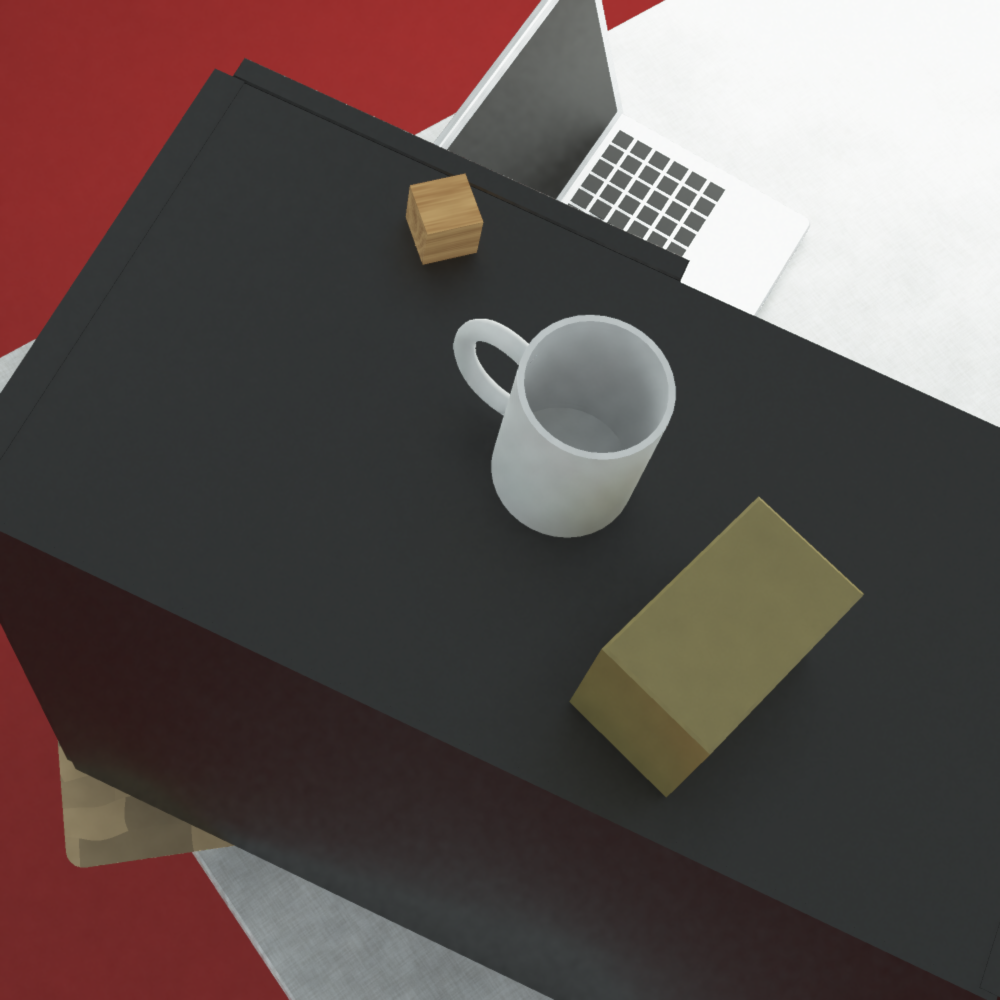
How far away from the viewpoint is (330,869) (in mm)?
1130

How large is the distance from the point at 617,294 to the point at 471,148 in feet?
1.633

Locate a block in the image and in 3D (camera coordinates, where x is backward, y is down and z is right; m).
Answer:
(712,645), at (-0.678, 0.060, 0.088)

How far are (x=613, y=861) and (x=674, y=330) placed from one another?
0.265 metres

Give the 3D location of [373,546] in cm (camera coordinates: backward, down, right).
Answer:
(-76.5, 2.2, -5.9)

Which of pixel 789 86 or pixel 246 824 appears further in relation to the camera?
pixel 789 86

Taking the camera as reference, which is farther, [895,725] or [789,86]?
[789,86]

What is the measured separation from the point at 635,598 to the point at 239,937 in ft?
3.827

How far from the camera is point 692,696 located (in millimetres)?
668

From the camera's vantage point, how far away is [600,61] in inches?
56.15

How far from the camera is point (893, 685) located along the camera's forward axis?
2.530 ft

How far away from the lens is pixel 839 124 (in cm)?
153.8

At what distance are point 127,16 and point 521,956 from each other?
1.578 metres

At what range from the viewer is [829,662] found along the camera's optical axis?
772 mm

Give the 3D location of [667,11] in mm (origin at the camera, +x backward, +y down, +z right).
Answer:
(-1564, -465, 159)

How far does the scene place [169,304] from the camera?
0.800 meters

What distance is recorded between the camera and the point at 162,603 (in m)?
0.742

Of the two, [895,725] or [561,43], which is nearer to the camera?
[895,725]
